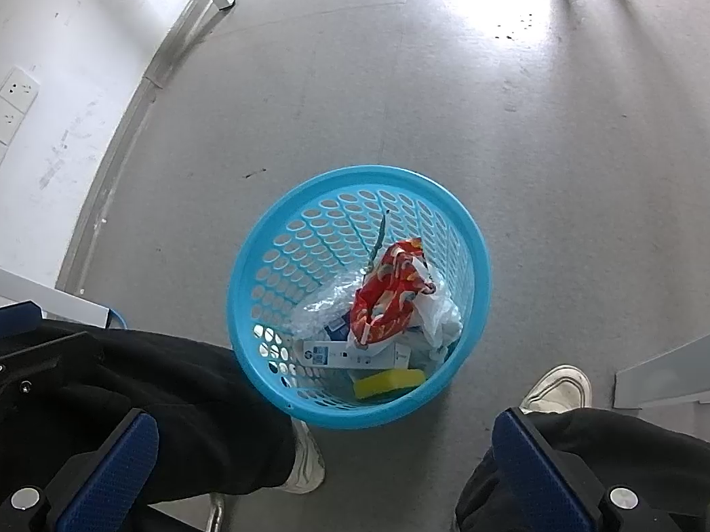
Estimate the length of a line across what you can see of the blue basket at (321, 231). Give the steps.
Physical span ≈ 25.1 cm
Edges: (278, 407), (437, 184)
Span in the image = √((437 - 278)² + (407 - 184)²) = 274 px
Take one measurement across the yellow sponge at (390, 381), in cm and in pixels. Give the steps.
Physical span ≈ 7.9 cm
Edges: (354, 389), (423, 374)
Span in the image = √((423 - 354)² + (389 - 374)²) = 71 px
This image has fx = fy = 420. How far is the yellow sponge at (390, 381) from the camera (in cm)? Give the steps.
Distance = focal length · physical span / span in the image = 420 · 7.9 / 71 = 46.7 cm
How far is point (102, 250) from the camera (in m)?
0.878
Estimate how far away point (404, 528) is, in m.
0.498
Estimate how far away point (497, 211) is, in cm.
58.6
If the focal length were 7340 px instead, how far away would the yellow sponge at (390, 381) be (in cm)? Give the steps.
Distance = focal length · physical span / span in the image = 7340 · 7.9 / 71 = 816.7 cm
